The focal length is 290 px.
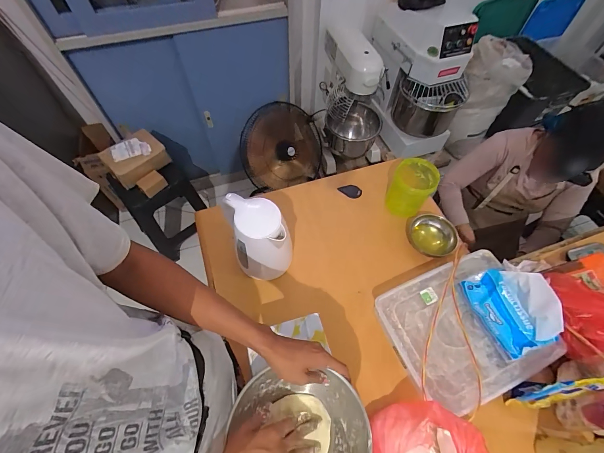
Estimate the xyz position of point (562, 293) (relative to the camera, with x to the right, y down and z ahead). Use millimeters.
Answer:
(606, 155, 679)

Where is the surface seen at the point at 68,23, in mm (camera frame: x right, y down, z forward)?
(-804, -699, 1006)

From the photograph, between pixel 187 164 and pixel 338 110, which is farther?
pixel 187 164

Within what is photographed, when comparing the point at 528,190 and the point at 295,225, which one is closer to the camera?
the point at 295,225

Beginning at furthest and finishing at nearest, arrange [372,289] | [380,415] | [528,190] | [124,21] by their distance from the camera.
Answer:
[528,190]
[124,21]
[372,289]
[380,415]

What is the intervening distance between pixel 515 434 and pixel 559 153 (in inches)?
37.89

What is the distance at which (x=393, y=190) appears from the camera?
881mm

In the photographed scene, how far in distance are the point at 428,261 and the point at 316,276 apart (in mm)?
311

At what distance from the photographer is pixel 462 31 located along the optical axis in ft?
4.189

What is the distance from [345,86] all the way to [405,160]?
0.796 metres

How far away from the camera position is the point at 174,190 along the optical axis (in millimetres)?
1433

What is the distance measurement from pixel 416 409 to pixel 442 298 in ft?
0.875

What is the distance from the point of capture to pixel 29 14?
0.985 metres

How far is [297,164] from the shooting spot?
154.4 cm

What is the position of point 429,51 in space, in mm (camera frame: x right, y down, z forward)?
(598, -819, 1366)

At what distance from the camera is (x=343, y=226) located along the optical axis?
90.5 centimetres

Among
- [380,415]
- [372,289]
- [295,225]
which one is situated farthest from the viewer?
[295,225]

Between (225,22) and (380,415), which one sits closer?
(380,415)

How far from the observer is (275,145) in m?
1.528

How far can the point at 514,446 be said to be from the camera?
66.1 cm

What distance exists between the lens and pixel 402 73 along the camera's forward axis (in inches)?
58.95

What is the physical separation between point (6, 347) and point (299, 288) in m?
0.671

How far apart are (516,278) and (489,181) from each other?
70.4cm
